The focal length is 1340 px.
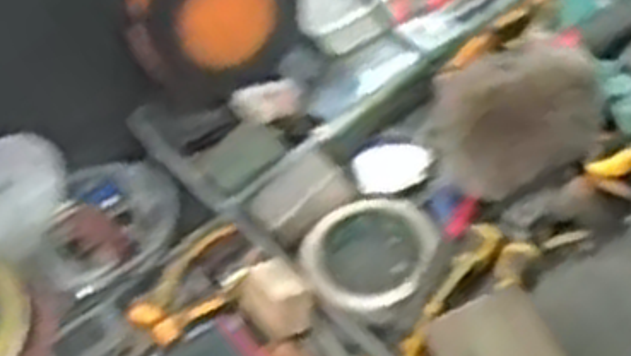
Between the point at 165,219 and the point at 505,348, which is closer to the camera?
the point at 505,348

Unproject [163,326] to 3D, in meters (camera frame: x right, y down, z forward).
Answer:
(-0.103, 0.101, 0.921)

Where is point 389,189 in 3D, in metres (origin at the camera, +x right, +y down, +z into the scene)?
(0.055, 0.008, 1.009)

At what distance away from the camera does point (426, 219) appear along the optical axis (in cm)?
96.7

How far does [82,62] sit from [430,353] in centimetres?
31.5

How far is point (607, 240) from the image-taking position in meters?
0.950

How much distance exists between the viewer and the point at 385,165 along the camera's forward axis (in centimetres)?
101.8

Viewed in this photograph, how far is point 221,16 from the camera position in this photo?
971mm

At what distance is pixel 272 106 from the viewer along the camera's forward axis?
1.020m

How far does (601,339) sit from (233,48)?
334 millimetres

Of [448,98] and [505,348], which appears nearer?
[505,348]

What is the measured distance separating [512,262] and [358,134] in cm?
15.0

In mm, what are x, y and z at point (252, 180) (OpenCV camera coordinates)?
(-46, 2, 988)

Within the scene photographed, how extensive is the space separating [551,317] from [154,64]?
1.091ft

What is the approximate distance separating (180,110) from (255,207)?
9.1cm

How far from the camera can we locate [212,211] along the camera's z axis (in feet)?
3.219

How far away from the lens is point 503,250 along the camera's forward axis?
93.8 cm

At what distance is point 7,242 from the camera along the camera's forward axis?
1.028 meters

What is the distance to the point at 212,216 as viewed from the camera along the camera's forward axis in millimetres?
981

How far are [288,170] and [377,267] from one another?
97mm
